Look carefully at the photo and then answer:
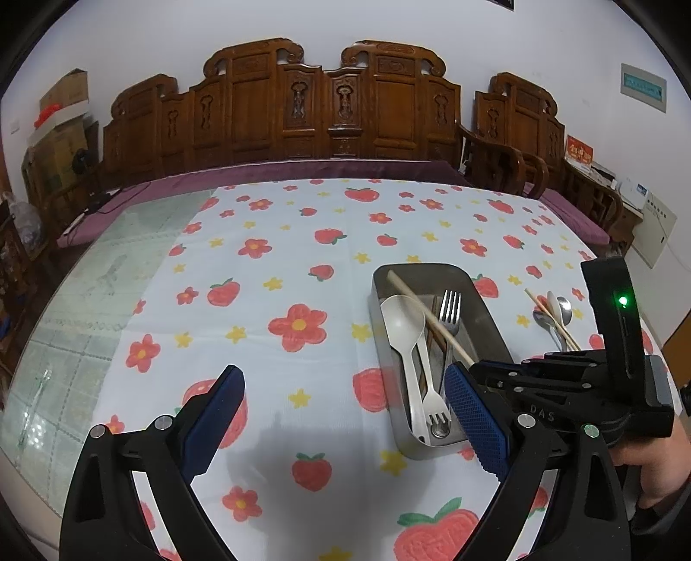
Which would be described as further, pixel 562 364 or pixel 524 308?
pixel 524 308

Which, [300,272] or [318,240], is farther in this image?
[318,240]

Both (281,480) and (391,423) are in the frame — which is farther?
(391,423)

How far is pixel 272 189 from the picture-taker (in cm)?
60.2

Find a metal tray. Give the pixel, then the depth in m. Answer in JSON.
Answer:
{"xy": [475, 323], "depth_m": 0.287}

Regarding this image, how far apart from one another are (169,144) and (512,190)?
1.635 metres

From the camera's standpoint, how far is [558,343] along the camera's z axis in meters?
0.288

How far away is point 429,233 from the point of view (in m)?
0.466

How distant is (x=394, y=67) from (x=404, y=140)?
41.0cm

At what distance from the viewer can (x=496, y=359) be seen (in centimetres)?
24.0

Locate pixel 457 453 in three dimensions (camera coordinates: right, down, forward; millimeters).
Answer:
(106, 151, 202)

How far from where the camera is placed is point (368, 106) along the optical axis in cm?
104.6

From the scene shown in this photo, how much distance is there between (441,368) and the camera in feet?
0.880

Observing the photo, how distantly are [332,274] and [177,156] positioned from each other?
1.337 m

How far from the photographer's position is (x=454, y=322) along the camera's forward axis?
29.9cm

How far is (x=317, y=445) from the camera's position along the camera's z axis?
21.0 cm

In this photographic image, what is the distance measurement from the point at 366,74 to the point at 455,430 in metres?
1.402

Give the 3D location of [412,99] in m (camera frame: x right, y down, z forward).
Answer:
(0.333, -0.960, 1.021)
